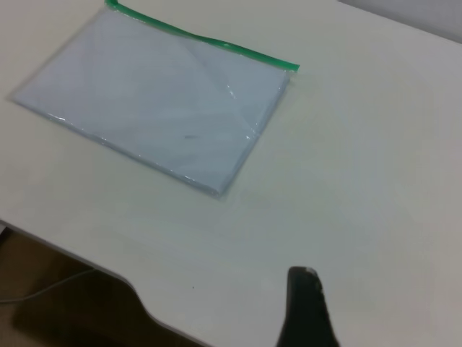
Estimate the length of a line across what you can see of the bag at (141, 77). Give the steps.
True size ≈ 31.3 cm
Edge pixels: (67, 43), (261, 133)
Size in the image = √((261 − 67)² + (133 − 43)²) = 214 px
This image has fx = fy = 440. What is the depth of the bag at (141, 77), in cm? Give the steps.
Distance = focal length × true size / size in the image = 440 × 31.3 / 214 = 64.4 cm
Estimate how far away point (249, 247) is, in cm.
49.6
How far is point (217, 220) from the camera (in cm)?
51.0
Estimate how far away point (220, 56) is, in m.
0.65
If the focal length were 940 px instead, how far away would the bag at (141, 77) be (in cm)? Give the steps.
Distance = focal length × true size / size in the image = 940 × 31.3 / 214 = 137.5 cm
